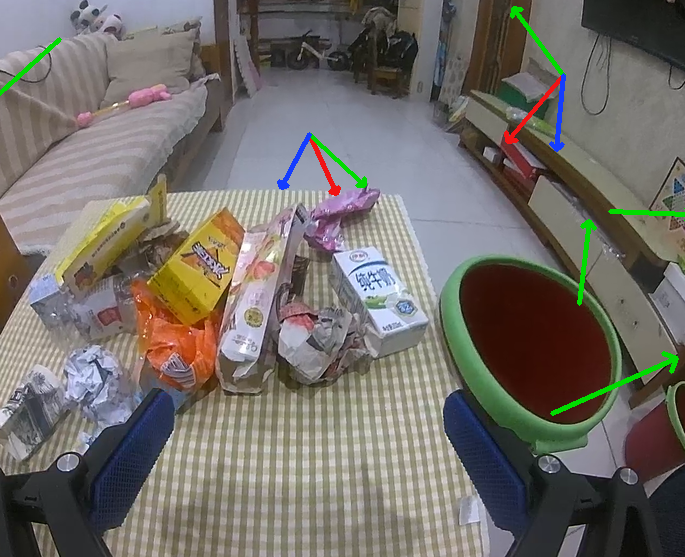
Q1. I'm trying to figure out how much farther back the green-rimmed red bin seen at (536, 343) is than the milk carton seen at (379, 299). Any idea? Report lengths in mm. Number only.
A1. 125

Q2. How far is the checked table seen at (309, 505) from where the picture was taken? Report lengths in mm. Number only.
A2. 203

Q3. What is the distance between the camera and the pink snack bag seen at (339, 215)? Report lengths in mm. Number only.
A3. 422

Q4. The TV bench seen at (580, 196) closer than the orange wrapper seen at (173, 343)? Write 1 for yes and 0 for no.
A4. 0

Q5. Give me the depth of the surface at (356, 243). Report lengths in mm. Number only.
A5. 427

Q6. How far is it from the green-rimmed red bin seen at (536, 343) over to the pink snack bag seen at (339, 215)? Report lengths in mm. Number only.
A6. 344

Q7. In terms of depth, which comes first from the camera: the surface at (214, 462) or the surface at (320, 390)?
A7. surface at (214, 462)

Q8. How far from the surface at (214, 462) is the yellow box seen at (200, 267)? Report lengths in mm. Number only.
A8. 168

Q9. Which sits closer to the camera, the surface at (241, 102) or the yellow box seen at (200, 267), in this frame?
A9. yellow box seen at (200, 267)

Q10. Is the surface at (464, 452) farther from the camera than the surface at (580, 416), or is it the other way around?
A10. surface at (580, 416)

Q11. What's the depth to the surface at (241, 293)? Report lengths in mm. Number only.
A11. 250

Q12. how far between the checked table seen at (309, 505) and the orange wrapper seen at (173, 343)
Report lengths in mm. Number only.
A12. 163

